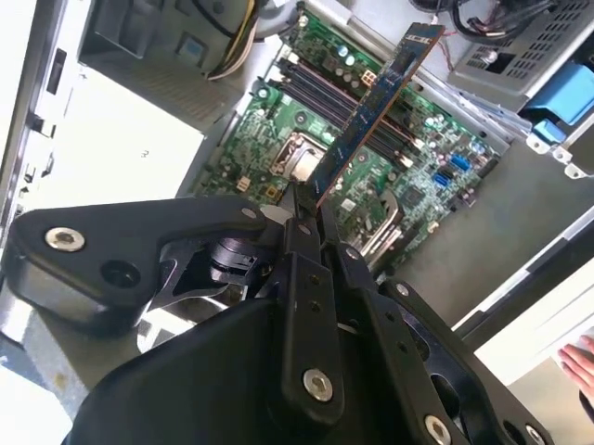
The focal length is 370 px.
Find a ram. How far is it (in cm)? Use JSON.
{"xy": [370, 107], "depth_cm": 14.8}
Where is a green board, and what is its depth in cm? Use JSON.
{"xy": [249, 148], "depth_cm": 38.1}
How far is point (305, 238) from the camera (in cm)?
11.8
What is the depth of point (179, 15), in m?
0.333
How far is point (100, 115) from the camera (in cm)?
22.7
